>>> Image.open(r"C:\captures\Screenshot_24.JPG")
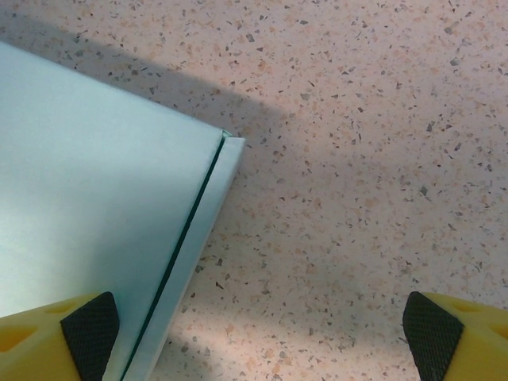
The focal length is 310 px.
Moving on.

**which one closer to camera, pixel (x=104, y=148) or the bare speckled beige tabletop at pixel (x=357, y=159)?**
pixel (x=104, y=148)

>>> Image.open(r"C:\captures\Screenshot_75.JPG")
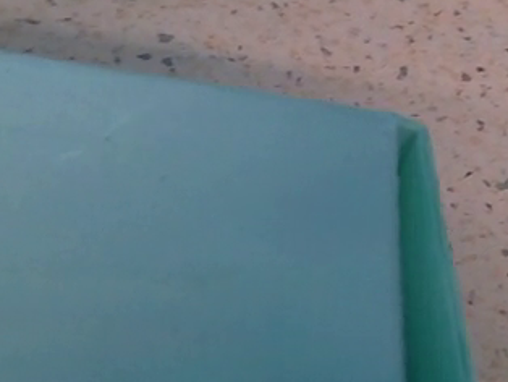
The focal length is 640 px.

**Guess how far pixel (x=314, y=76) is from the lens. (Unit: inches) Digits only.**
7.4

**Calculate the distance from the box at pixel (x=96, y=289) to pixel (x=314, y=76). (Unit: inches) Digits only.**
5.2

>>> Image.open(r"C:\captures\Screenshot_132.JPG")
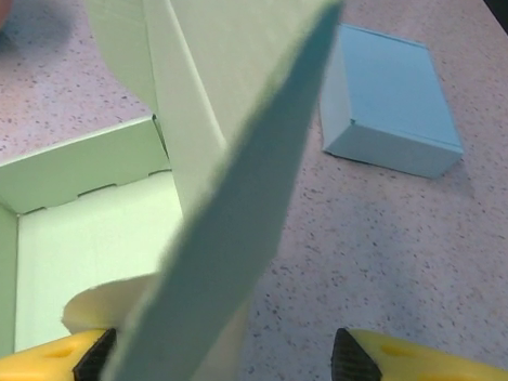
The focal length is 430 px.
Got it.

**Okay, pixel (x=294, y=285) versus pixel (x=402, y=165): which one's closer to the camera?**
pixel (x=294, y=285)

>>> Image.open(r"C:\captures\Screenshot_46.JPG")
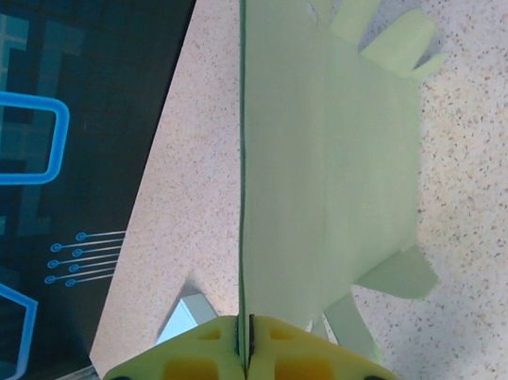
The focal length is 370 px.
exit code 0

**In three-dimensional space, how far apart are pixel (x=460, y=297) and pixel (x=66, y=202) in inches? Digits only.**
21.5

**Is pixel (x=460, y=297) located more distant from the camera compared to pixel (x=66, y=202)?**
No

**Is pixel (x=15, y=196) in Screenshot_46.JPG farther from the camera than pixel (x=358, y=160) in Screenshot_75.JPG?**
Yes

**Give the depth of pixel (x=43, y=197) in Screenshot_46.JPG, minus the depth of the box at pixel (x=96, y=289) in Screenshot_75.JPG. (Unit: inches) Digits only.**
18.8

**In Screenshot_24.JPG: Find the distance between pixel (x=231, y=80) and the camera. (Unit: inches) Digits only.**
5.9

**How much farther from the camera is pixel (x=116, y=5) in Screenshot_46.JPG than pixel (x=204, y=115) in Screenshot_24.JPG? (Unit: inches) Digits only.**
12.7

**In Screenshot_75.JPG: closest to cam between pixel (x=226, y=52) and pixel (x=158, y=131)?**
pixel (x=158, y=131)

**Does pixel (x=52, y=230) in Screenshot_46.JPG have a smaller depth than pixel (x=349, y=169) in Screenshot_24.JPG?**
No

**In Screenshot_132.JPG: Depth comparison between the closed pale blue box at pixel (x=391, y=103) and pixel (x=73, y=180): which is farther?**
closed pale blue box at pixel (x=391, y=103)

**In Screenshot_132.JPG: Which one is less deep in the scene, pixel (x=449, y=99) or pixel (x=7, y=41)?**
pixel (x=7, y=41)

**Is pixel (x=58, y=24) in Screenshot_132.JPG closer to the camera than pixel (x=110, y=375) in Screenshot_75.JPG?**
No

